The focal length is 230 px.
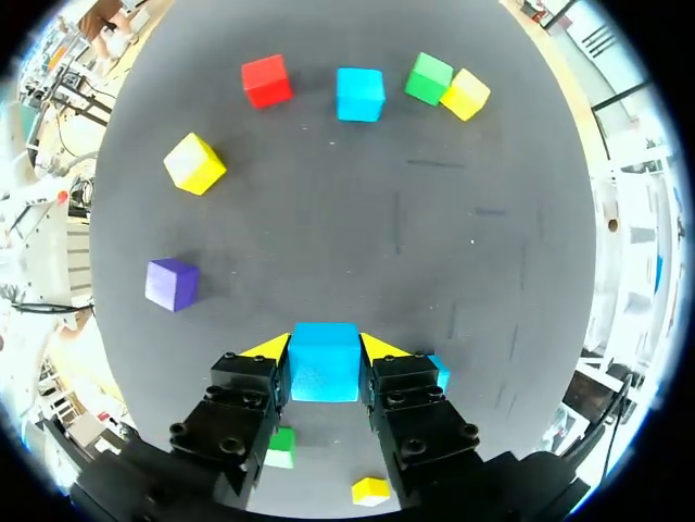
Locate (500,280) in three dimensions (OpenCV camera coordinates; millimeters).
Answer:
(145, 24, 158)

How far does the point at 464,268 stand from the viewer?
15.7 cm

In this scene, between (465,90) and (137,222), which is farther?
(137,222)

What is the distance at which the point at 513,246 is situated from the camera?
156 millimetres

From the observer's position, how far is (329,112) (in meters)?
0.153

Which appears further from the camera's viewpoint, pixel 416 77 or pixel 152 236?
pixel 152 236

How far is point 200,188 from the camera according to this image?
146 mm

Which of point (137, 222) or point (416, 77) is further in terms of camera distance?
point (137, 222)

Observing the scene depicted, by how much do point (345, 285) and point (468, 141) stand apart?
15.8 centimetres

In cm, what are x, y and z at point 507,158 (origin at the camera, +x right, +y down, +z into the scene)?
(16.4, -8.8, 15.3)

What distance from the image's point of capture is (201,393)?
0.526 ft

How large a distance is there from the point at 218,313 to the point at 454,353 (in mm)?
194

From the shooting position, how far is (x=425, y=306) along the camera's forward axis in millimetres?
158

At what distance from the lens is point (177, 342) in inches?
6.23

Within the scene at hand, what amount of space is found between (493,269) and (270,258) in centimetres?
17.8

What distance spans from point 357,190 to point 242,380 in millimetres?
133

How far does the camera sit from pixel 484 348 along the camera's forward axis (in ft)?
0.524

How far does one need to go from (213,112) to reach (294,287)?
0.538 feet

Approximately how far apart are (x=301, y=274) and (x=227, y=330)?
75 mm

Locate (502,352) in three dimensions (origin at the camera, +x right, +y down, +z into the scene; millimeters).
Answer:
(165, 97, 160)

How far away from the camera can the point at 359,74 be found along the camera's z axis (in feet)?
0.401
